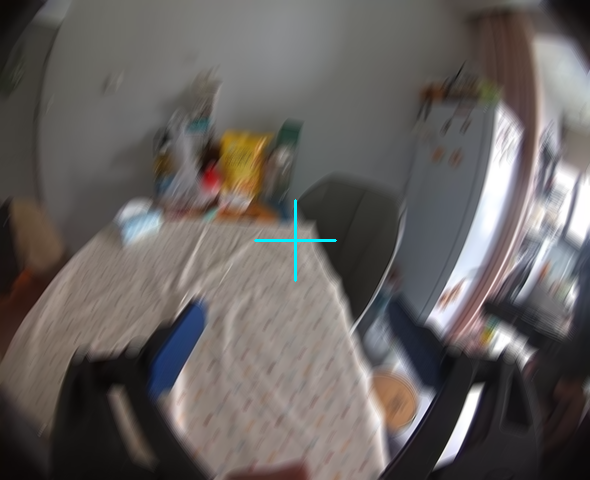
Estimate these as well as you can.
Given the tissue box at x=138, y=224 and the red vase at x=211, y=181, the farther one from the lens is the red vase.
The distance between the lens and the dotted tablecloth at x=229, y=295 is 16.6 inches.
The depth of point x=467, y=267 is 37.0 inches.
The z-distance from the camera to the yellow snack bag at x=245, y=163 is 35.5 inches.
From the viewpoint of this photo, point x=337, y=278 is 37.7 inches away.
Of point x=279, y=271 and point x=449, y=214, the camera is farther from point x=449, y=214.
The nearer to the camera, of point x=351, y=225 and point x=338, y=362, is point x=338, y=362.
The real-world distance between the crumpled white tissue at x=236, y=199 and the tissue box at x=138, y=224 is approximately 17.1 inches.
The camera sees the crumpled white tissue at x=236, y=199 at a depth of 35.1 inches.
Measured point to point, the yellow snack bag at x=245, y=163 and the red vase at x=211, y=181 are 6.4 inches apart.
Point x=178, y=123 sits 26.0 inches from the camera.
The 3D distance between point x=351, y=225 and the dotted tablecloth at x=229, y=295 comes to 25.1 inches.
